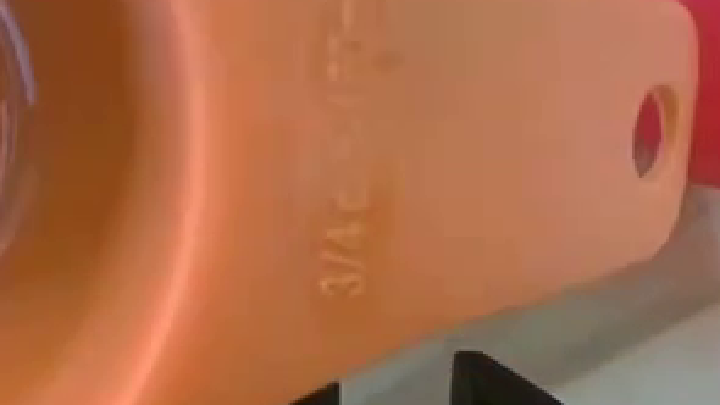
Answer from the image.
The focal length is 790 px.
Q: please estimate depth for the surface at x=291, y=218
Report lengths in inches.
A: 2.4 inches
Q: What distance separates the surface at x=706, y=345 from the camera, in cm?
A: 16.7 centimetres
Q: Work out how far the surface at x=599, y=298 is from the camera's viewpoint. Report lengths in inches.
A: 6.0 inches
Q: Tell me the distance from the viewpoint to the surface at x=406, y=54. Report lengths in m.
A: 0.064 metres
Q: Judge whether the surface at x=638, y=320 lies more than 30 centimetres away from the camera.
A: no
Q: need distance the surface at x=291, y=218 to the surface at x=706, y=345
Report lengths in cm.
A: 13.5 centimetres
